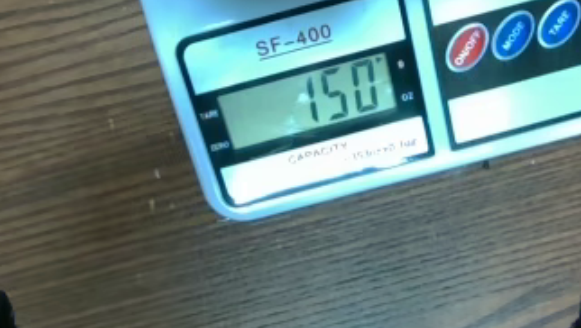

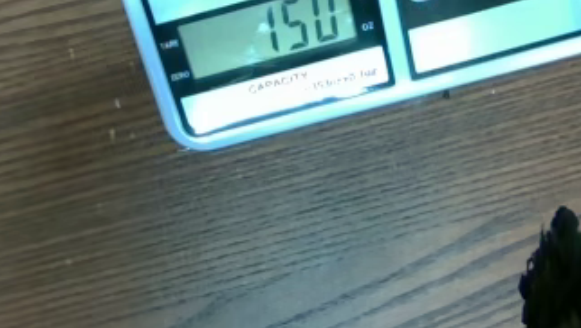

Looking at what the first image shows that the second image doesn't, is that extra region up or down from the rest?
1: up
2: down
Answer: 1
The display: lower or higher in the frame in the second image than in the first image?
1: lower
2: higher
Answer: 2
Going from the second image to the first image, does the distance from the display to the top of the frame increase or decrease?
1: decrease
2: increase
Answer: 2
